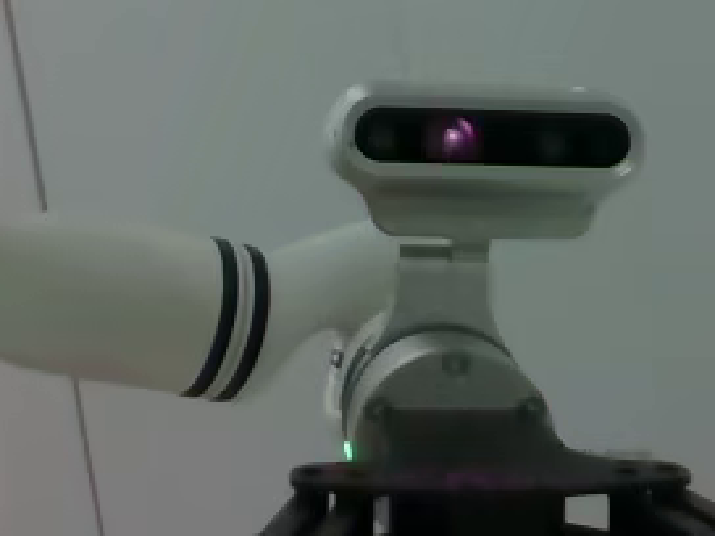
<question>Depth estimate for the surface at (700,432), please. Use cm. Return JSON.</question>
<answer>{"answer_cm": 153.2}</answer>
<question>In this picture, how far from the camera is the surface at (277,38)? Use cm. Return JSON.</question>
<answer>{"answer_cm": 155.4}</answer>
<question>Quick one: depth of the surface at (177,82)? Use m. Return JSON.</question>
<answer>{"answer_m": 1.575}</answer>
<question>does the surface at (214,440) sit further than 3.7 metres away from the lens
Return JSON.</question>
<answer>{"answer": false}</answer>
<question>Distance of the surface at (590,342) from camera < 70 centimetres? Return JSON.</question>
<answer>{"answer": false}</answer>
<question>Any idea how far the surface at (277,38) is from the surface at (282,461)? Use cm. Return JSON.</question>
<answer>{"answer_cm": 42.0}</answer>
